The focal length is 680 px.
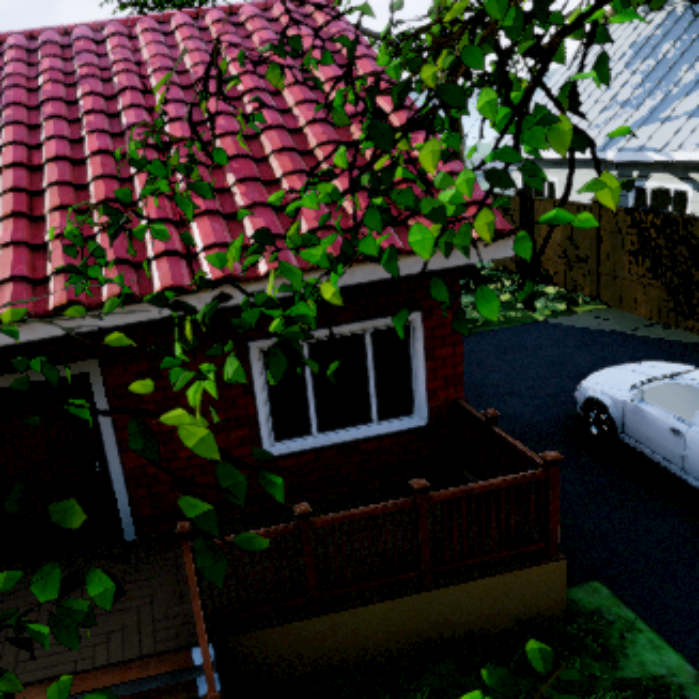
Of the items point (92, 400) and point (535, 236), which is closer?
point (92, 400)

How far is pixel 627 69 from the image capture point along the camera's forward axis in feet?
66.5

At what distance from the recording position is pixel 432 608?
22.0 ft

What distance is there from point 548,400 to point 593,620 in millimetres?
5529

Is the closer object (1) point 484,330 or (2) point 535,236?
(1) point 484,330

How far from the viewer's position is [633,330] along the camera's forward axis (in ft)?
51.0

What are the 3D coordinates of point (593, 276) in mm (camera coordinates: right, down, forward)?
(5673, -1731, 17585)

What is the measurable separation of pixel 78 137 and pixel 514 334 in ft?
35.2

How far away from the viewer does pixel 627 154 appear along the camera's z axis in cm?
1791

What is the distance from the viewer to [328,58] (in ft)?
10.6

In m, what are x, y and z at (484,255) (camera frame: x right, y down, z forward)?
(1.33, -0.97, 7.38)

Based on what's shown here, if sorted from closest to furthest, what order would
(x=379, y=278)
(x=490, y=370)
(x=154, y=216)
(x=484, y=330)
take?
(x=154, y=216) → (x=379, y=278) → (x=490, y=370) → (x=484, y=330)

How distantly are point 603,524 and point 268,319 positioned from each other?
15.7 ft

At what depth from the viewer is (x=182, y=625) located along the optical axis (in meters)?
6.23

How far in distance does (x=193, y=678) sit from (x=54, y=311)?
11.7 feet

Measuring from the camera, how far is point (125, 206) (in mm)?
7257

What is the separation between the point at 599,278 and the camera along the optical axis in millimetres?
17492

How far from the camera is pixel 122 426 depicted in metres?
7.27

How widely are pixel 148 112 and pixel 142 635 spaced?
6.30 meters

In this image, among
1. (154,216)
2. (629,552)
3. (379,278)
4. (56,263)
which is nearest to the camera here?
(56,263)

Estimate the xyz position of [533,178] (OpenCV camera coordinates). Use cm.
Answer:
(61, -59, 251)

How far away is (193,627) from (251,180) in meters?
4.70
